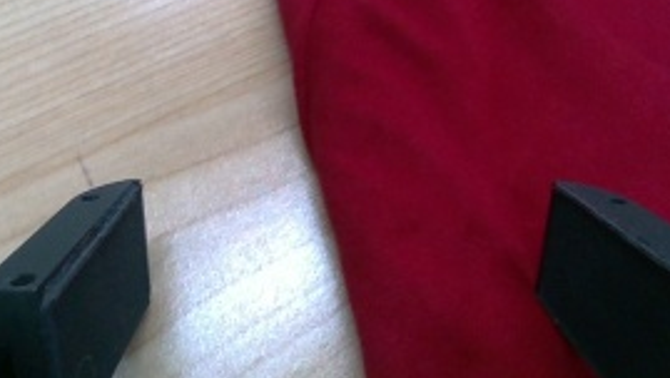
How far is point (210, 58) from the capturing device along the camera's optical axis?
0.413ft

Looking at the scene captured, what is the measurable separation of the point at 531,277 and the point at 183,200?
6.7cm

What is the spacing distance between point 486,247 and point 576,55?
5.4 centimetres

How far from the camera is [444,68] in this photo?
11.5 centimetres

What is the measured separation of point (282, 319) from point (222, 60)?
63mm

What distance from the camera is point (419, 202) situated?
0.10 meters

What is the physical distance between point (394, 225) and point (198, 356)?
1.66 inches

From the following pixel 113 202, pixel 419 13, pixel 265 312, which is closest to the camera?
pixel 113 202

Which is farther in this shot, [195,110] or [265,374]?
[195,110]

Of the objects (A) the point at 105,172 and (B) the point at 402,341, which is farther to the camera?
(A) the point at 105,172

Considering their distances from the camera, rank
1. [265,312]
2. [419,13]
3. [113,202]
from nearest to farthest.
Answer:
[113,202] → [265,312] → [419,13]

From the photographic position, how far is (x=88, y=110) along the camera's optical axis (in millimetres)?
116

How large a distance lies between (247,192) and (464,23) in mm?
62

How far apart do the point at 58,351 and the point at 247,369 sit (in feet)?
0.13

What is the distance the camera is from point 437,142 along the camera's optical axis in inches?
4.16

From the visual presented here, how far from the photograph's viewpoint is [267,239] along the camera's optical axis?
10.6 cm

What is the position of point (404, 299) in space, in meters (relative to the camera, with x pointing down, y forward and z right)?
(0.018, 0.090, 0.011)

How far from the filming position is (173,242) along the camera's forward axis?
0.342 feet

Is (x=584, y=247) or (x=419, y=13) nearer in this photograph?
(x=584, y=247)

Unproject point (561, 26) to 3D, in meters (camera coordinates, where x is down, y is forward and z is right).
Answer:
(-0.037, 0.126, 0.051)

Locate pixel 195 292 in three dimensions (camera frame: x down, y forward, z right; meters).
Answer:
(0.019, 0.100, -0.026)

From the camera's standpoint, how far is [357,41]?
0.13 meters

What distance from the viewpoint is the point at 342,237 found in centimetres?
10.5
